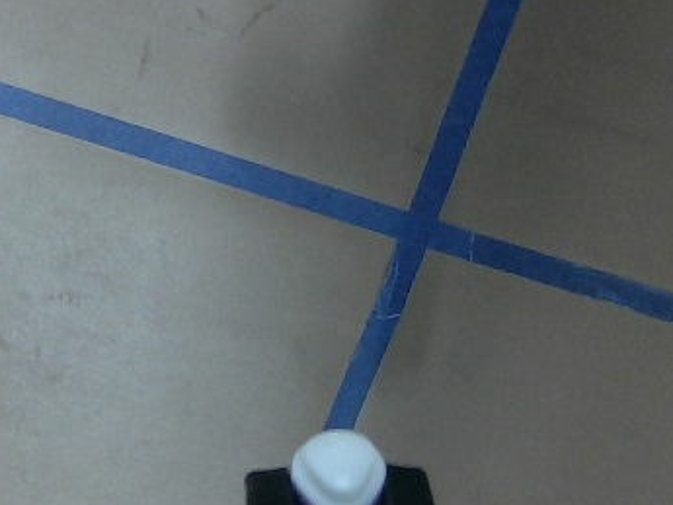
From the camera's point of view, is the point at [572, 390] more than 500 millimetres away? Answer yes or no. no
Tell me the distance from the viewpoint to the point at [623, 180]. about 300 millimetres
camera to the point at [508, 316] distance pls about 315 millimetres
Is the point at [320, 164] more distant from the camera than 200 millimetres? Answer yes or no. yes
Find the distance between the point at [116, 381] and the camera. about 313 millimetres
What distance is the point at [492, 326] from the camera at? about 316 millimetres
